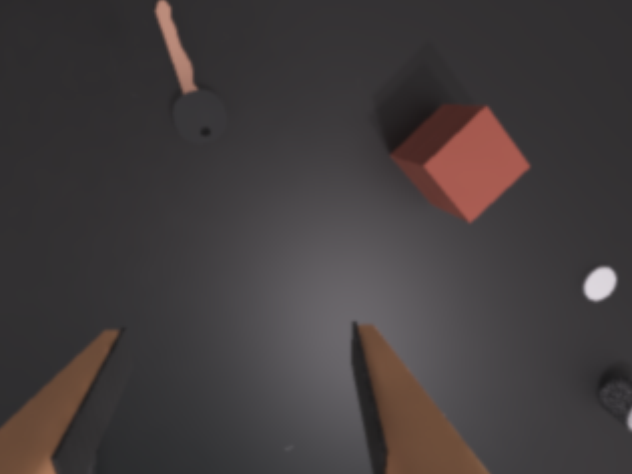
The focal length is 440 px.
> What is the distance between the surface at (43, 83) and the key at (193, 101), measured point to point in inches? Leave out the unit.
2.2
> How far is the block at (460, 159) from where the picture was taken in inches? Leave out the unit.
6.8
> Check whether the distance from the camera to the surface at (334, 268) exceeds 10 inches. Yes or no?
No
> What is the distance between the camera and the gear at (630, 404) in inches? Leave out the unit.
10.3
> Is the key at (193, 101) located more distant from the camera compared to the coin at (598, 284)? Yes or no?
No
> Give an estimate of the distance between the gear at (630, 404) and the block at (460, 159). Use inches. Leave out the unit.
7.4
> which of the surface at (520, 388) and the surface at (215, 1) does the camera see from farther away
surface at (520, 388)
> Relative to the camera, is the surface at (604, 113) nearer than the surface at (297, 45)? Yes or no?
No
